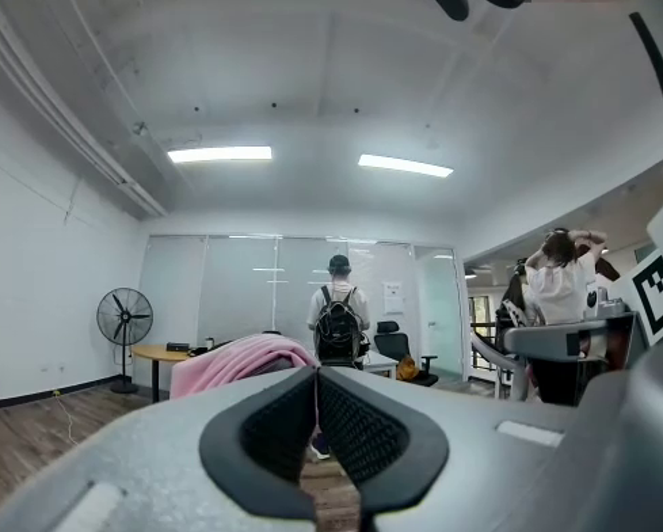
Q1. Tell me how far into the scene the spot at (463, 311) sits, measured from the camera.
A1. The spot at (463, 311) appears at a camera distance of 3.47 meters.

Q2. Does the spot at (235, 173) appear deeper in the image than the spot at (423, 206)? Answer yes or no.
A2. no

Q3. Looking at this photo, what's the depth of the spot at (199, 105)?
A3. In camera coordinates, the spot at (199, 105) has a depth of 2.08 meters.

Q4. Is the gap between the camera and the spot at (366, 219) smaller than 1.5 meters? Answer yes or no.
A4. no

